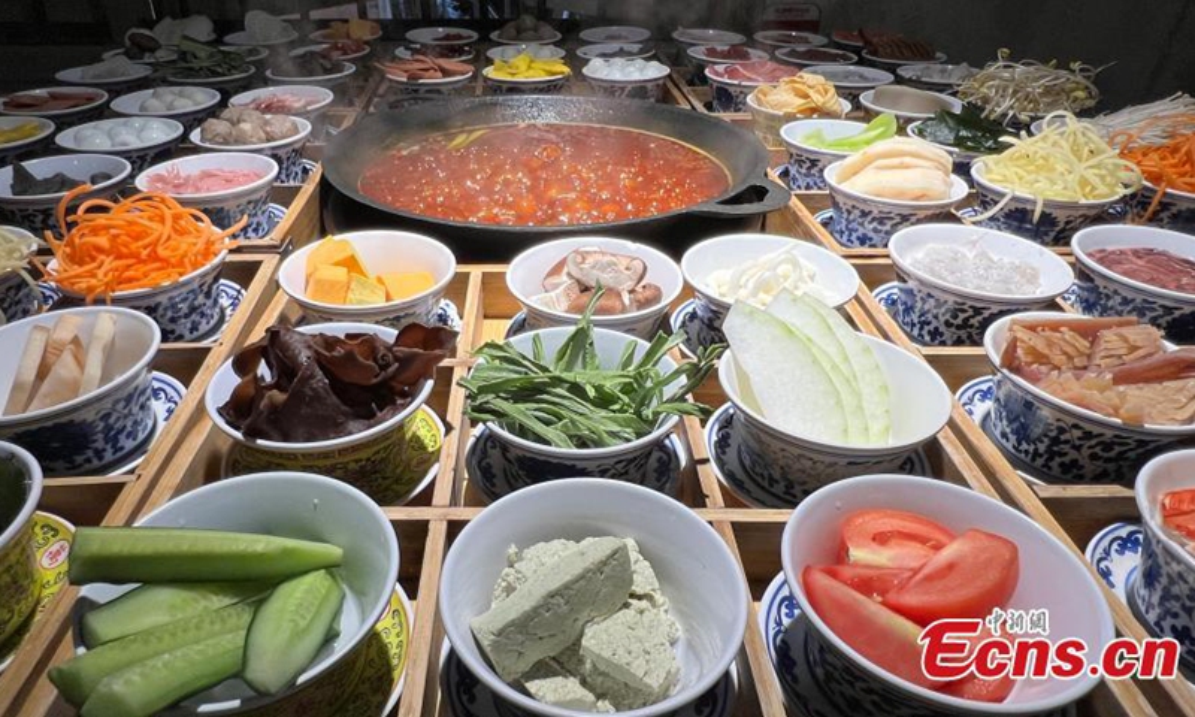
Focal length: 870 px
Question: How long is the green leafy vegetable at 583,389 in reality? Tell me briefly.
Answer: Roughly 12.9 cm.

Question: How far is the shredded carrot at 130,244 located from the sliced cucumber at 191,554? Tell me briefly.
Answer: Close to 28.8 cm.

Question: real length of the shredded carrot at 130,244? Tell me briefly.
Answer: Around 13.9 cm, longest side.

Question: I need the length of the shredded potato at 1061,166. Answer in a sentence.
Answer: I'd guess 13.3 cm.

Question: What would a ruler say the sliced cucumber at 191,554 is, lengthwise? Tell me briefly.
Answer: 10.9 cm.

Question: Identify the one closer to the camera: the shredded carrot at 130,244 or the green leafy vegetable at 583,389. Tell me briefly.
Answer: The green leafy vegetable.

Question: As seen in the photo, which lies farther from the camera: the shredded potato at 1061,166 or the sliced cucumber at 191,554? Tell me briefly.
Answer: Probably the shredded potato.

